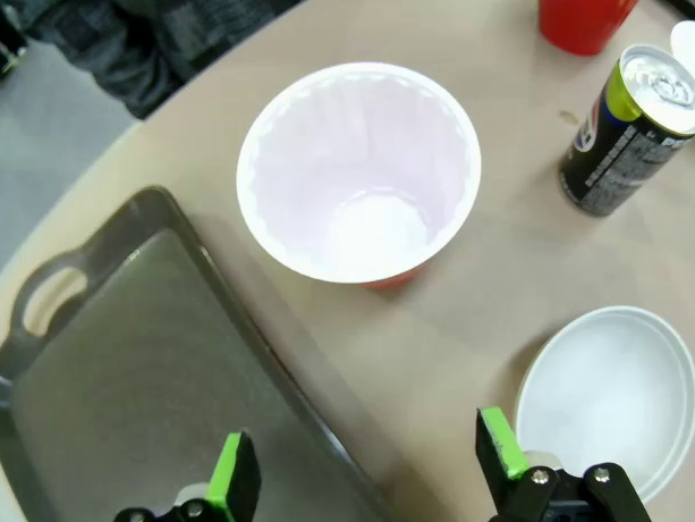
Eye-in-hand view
the table at <517, 264> camera depth (centimetres)	25
range to pixel <133, 301> (centimetres)	25
pixel <183, 226> camera distance (centimetres)	24
spatial distance the table at <517, 264> to pixel <183, 226> (centimetres)	21
pixel <328, 354> camera distance (centimetres)	24
pixel <229, 311> distance from viewpoint (centimetres)	24
camera-to-pixel <592, 316> distance (centimetres)	20
pixel <565, 342> depth from viewpoint (centimetres)	20
